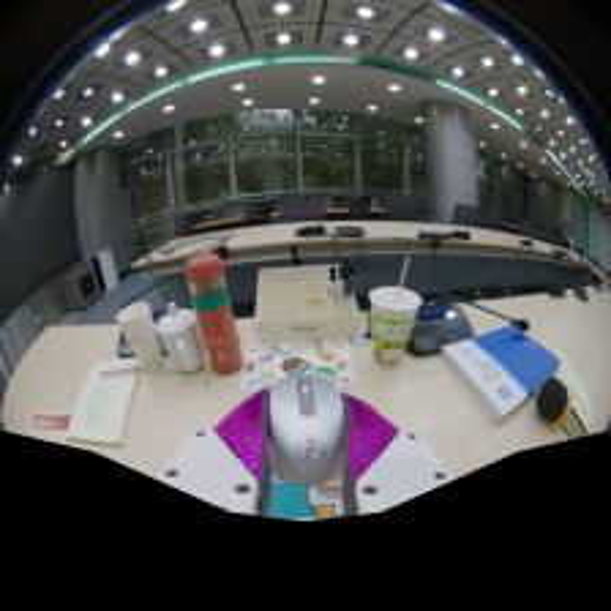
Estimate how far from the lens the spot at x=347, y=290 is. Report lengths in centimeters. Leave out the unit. 53.0
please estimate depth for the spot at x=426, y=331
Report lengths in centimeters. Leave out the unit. 46.4
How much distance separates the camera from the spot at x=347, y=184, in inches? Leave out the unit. 187.6
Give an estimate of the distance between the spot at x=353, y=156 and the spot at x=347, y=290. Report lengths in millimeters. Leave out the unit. 5202
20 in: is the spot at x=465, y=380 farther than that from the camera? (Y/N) N
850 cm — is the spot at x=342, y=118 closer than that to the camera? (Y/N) Y
